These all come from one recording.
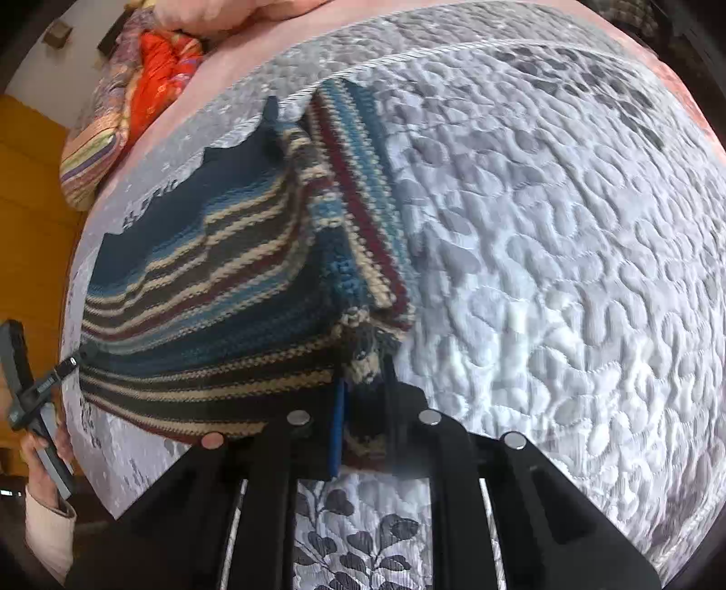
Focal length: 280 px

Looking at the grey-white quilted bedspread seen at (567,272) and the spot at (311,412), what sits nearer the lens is the spot at (311,412).
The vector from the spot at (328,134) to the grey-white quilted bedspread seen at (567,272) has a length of 6.1 inches.
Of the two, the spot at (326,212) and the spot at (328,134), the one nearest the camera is the spot at (326,212).
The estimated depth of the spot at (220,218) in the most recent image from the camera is 6.8 inches.
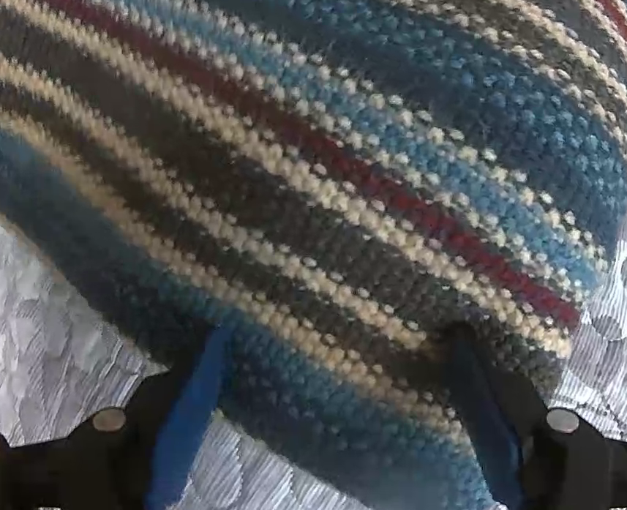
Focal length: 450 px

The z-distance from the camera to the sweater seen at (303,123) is 4.3 inches.
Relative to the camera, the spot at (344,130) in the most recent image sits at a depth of 4.3 inches.
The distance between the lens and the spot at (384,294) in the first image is 4.6 inches.
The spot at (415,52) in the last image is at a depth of 4.0 inches.
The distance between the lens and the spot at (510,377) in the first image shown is 4.9 inches.
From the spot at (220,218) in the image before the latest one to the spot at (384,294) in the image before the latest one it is 5.3 inches.
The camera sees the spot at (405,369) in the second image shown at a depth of 4.3 inches.
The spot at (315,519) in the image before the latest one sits 5.6 inches from the camera.
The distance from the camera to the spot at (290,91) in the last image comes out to 4.4 inches.
